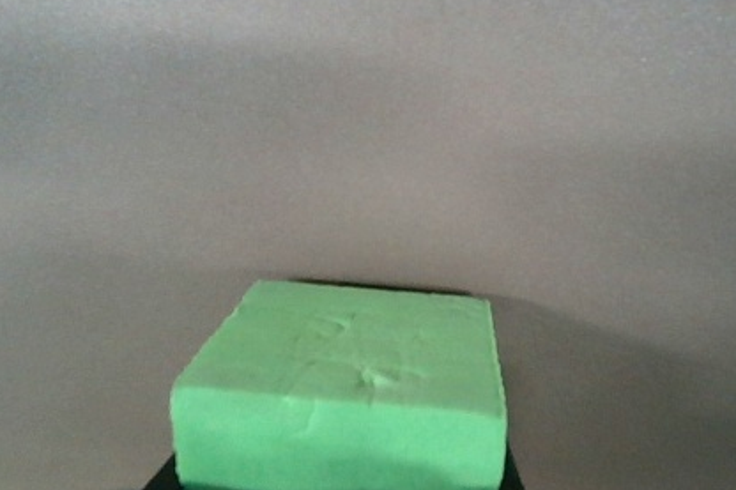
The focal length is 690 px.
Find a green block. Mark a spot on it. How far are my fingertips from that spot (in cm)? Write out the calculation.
Where the fingertips would meet: at (348, 477), depth ≈ 16.4 cm
Green block: at (340, 418), depth ≈ 11.7 cm
Ahead = object depth - fingertip depth = 11.7 - 16.4 = -4.7 cm
Right of the fingertips ≈ 0.2 cm
Down from the fingertips ≈ -2.8 cm
Total distance = √(ahead² + right² + down²) = √((-4.7)² + 0.2² + (-2.8)²) = 5.5 cm
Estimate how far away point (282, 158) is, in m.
0.177
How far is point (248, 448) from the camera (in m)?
0.119
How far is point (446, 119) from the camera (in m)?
0.170
